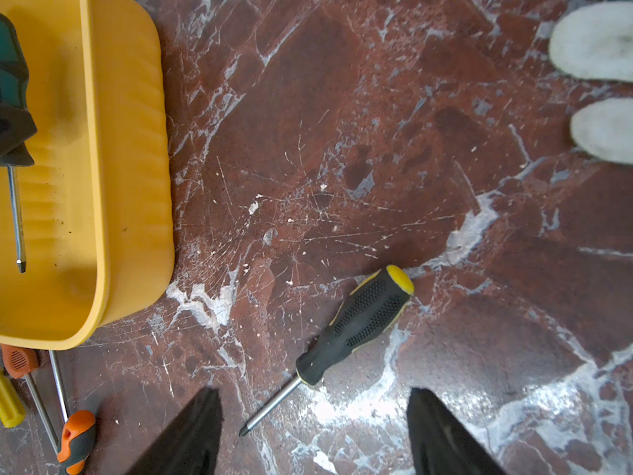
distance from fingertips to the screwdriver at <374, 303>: 7 centimeters
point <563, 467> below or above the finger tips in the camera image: below
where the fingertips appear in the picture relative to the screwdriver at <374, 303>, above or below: below
